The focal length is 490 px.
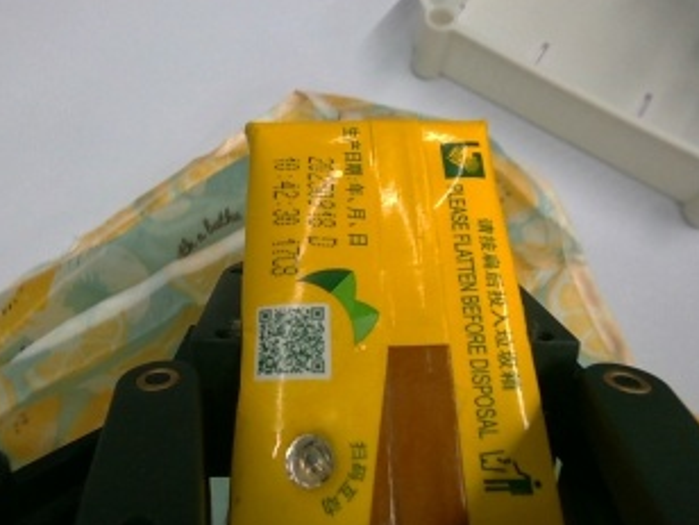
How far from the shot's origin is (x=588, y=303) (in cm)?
20.6

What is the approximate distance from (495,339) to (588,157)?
9.06 inches

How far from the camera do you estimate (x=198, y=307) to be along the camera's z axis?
0.503ft

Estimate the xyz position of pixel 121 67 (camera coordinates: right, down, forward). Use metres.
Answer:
(-0.127, -0.109, 0.266)

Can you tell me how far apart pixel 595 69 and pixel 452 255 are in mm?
272

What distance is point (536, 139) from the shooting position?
271 millimetres

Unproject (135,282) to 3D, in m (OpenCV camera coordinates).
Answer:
(-0.072, 0.007, 0.161)

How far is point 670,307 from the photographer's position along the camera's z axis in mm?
242

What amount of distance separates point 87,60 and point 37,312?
0.176m

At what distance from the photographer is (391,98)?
27.4 cm

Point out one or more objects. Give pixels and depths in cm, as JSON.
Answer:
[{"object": "yellow carton", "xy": [393, 335], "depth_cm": 7.2}, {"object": "bag", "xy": [66, 335], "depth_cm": 15.1}]

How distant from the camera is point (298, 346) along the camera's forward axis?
70 mm

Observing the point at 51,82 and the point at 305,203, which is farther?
the point at 51,82

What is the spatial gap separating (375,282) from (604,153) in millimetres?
233

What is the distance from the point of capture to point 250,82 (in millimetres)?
271

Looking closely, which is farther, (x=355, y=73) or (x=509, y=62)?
(x=355, y=73)

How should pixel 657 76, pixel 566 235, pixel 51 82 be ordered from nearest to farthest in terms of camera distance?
pixel 566 235, pixel 51 82, pixel 657 76

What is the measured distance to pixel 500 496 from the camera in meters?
0.064
